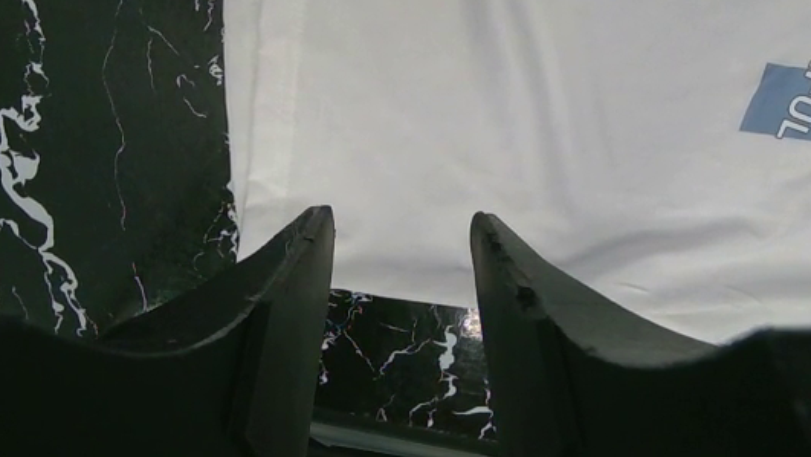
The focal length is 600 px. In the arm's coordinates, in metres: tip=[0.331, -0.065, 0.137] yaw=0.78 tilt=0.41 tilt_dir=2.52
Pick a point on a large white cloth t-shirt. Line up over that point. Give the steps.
Large white cloth t-shirt: at (619, 46)
Where the gripper would land: (426, 65)
Gap right in the picture ~ 0.081 m
Gap up in the picture ~ 0.012 m
Picture right, in the arm's axes = (cos(yaw), sin(yaw)) = (cos(0.78), sin(0.78)) = (0.711, 0.703)
Picture up, in the arm's axes = (-sin(yaw), cos(yaw)) = (-0.703, 0.711)
Move = gap right * picture right + gap up * picture up = 0.081 * (0.711, 0.703) + 0.012 * (-0.703, 0.711) = (0.049, 0.065) m
New position = tip + move = (0.331, -0.065) + (0.049, 0.065) = (0.380, 0.000) m
Distance to move = sqrt(0.049**2 + 0.065**2) = 0.081 m
Lined up before moving (within 0.02 m)? 0.081 >= 0.02, so no
